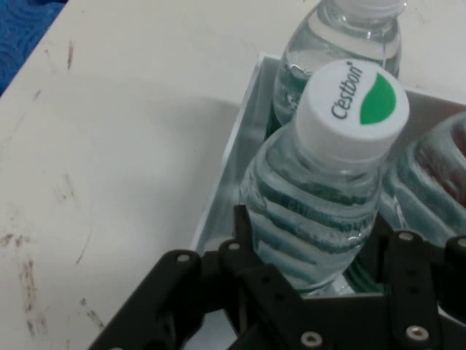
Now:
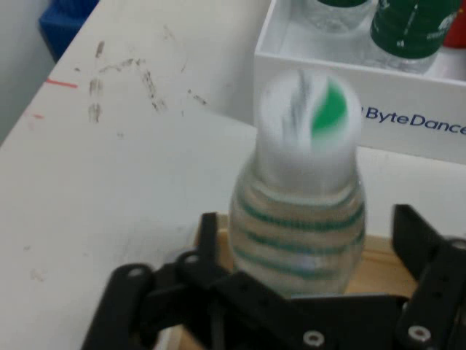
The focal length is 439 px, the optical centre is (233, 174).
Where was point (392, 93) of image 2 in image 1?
out of view
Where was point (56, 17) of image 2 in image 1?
out of view
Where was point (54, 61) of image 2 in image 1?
out of view
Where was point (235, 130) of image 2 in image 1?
out of view
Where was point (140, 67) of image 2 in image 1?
[20, 249]
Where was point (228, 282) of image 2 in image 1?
on the gripper
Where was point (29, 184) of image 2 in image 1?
out of view
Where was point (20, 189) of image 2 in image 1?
out of view
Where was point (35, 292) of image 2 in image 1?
out of view
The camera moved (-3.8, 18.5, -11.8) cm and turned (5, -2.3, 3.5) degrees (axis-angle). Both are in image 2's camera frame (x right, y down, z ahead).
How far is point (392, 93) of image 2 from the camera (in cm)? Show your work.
Match in image 1: out of view, so can't triangulate
Depth by eye ≈ 30.6 cm
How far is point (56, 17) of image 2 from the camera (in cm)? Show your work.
Match in image 1: out of view, so can't triangulate
Depth by eye ≈ 58.7 cm
